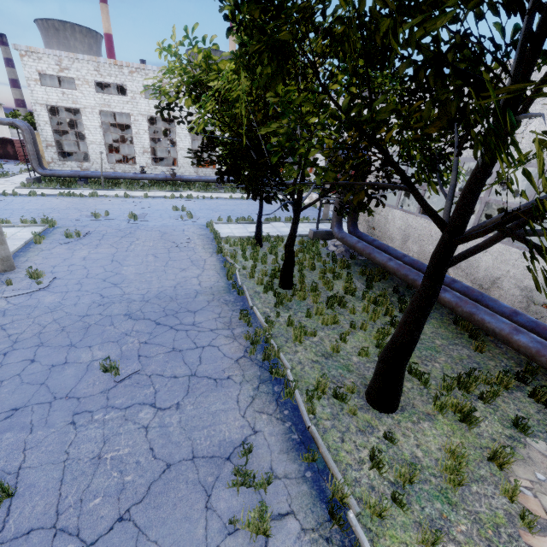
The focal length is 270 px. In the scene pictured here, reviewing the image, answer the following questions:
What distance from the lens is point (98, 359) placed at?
671cm

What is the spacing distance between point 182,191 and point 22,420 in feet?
84.0

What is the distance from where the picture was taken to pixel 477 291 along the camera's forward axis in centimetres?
887

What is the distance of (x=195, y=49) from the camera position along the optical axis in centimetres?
587

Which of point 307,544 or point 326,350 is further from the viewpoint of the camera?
point 326,350

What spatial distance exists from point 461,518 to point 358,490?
1.58 meters

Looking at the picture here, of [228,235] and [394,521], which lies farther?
[228,235]

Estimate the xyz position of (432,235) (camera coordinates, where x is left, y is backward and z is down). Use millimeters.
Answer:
(-6644, -11461, -1594)

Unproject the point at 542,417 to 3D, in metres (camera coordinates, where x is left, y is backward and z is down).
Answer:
(-6.06, -6.16, 3.25)

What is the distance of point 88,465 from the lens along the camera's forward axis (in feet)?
15.0

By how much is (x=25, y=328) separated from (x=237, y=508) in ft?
24.3

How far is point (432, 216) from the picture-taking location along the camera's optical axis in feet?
14.8

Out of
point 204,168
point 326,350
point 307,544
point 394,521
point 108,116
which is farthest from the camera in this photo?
point 108,116

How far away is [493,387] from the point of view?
6539 mm

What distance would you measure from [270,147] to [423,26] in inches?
105

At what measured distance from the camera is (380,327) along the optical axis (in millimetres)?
8172

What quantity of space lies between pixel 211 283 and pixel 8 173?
106 ft

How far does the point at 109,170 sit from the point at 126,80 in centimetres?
920

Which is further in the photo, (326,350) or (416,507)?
(326,350)

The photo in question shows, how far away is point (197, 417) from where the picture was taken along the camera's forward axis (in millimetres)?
5520

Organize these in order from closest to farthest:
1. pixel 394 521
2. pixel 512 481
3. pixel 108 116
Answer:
pixel 394 521, pixel 512 481, pixel 108 116

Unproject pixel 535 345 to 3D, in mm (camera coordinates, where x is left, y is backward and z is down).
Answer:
(-6319, -6598, 1742)

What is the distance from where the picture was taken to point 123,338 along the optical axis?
745cm
